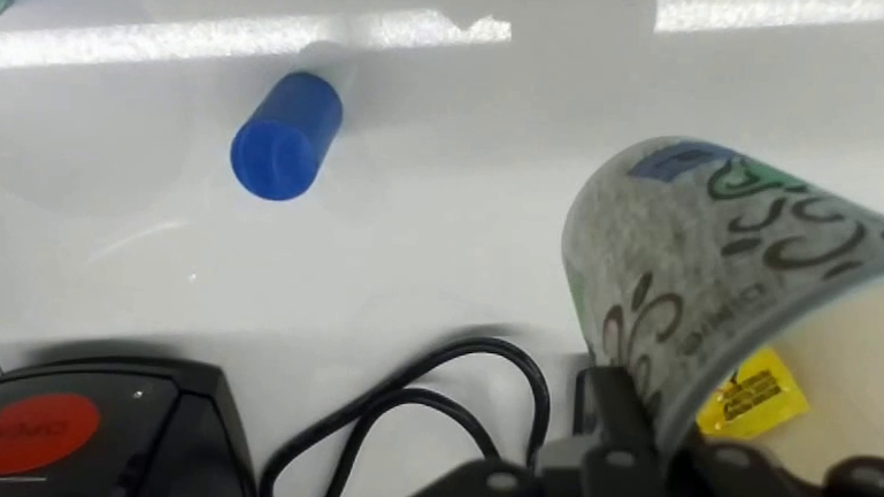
Input: From the camera's view, would pushing the lid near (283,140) on its right side make it slide toward the yellow packet near (758,399)?
Output: No.
Input: If the lid were pushed a little toward the right edge of the frame, would it get farther from the centre?
Output: No.
